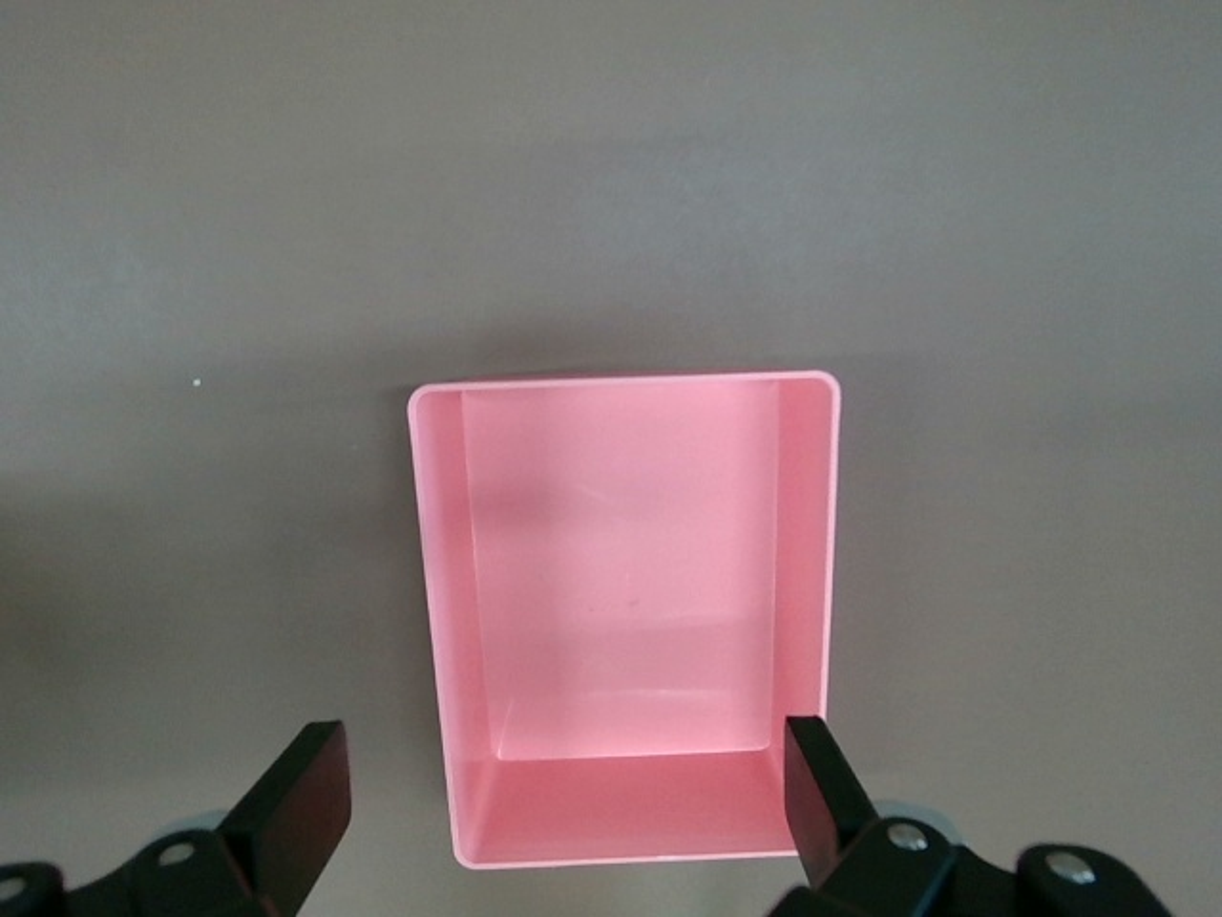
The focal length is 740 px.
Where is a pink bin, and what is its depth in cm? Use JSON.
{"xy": [436, 633], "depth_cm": 44.6}
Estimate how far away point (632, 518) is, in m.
0.530
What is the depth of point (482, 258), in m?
0.485
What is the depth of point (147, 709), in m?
0.559
